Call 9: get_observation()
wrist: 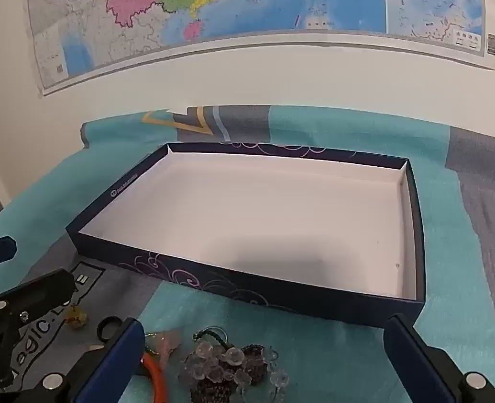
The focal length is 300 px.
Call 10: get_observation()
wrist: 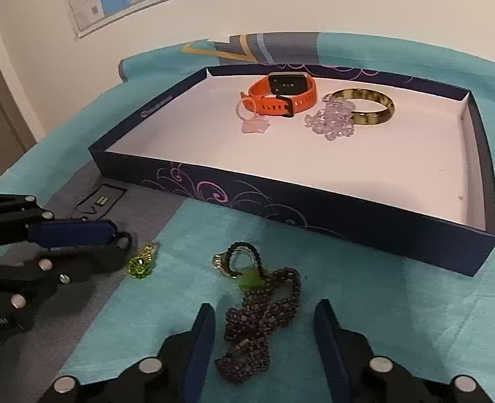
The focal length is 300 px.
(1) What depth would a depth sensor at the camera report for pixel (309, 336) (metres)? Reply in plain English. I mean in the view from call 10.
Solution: The camera is 0.114 m from pixel (309, 336).
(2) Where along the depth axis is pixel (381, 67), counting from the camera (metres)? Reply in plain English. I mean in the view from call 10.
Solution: Its depth is about 0.312 m.
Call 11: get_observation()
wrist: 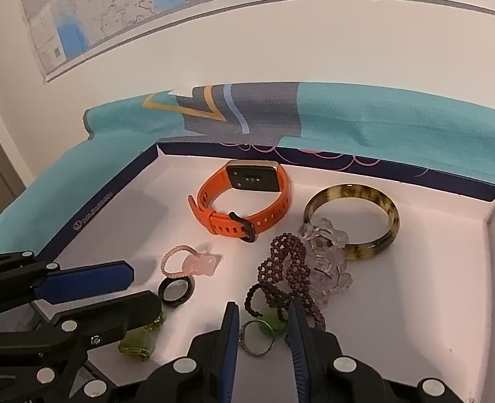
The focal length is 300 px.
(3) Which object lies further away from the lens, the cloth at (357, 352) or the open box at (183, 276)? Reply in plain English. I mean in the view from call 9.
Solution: The open box lies farther out.
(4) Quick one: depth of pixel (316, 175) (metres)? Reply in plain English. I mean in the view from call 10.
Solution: Its depth is about 0.189 m.
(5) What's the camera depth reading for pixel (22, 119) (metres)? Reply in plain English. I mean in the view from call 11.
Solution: It's about 0.791 m away.
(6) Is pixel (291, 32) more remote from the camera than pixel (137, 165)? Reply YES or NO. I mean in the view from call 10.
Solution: YES
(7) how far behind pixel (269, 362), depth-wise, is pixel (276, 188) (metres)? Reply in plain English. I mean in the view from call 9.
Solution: 0.155 m.
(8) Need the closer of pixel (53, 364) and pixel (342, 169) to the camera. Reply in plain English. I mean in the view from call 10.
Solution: Pixel (53, 364) is nearer.
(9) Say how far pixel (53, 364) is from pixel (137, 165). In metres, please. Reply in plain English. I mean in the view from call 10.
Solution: approx 0.146 m
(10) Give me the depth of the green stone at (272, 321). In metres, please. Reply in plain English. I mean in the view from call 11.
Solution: About 0.132 m from the camera.
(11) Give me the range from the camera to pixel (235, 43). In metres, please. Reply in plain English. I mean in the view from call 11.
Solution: 0.300 m, roughly.
